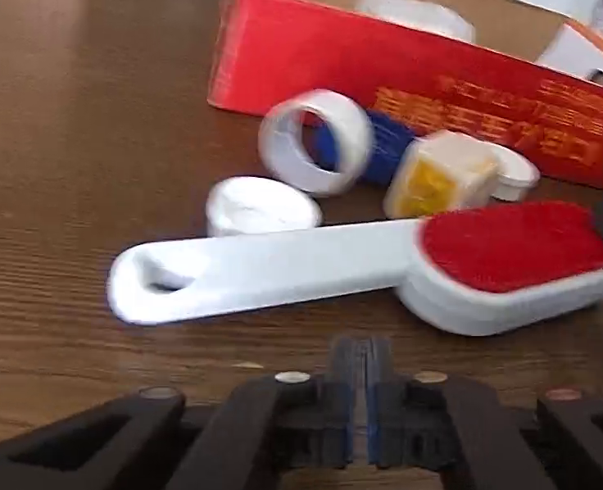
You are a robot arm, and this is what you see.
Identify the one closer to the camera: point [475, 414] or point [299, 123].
point [475, 414]
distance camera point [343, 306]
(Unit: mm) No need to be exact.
232mm
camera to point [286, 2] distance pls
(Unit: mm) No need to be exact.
296mm
